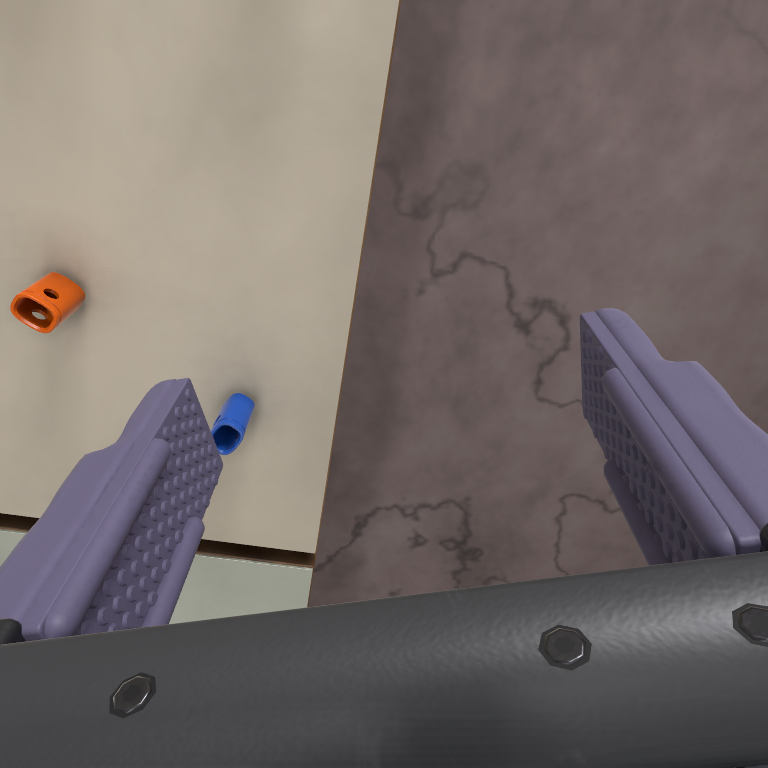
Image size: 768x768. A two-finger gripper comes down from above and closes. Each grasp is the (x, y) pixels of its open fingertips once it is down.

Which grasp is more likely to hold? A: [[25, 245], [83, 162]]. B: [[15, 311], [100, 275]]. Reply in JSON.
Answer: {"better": "B", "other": "misses"}

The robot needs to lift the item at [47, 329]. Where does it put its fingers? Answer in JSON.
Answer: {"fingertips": [[25, 252], [92, 332]]}

